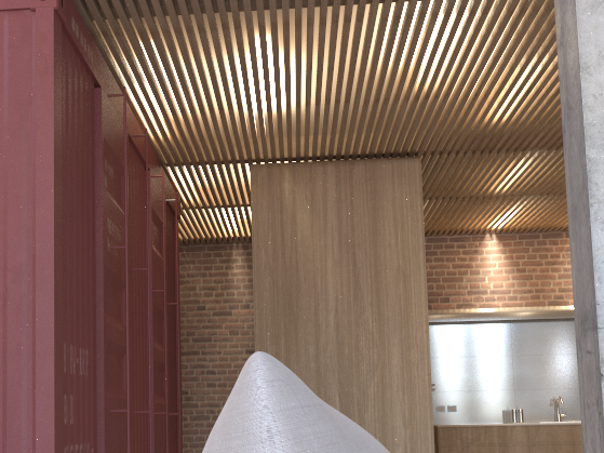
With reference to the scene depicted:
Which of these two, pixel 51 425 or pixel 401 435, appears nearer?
pixel 51 425

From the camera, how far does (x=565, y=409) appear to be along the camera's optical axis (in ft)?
37.4

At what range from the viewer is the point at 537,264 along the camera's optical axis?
12274mm

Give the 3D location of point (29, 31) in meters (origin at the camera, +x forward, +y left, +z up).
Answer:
(4.64, 1.33, 0.95)

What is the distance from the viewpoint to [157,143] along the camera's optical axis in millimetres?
8664

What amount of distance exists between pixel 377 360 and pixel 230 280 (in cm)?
446

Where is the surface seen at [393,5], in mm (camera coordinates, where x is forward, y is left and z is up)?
(6111, -558, 1357)

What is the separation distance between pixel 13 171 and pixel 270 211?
4.00 m

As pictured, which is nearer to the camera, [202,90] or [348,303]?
[202,90]

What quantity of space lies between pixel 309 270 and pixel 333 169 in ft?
3.01

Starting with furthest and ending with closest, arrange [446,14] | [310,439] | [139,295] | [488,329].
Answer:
[488,329] → [139,295] → [446,14] → [310,439]

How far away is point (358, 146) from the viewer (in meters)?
8.24

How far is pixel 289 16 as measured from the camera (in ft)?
18.4

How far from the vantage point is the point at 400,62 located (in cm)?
639

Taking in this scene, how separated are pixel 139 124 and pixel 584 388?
419 cm

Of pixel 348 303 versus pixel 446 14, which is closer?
pixel 446 14

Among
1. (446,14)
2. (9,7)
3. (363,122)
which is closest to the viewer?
(9,7)

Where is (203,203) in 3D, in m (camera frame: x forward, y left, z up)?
(10.07, 1.05, 0.24)

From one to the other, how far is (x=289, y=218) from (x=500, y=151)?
1960 millimetres

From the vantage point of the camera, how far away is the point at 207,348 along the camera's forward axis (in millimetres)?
12034

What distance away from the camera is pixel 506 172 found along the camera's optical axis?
9.38 m

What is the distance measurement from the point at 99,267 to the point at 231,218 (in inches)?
221

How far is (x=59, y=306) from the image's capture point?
4449 mm
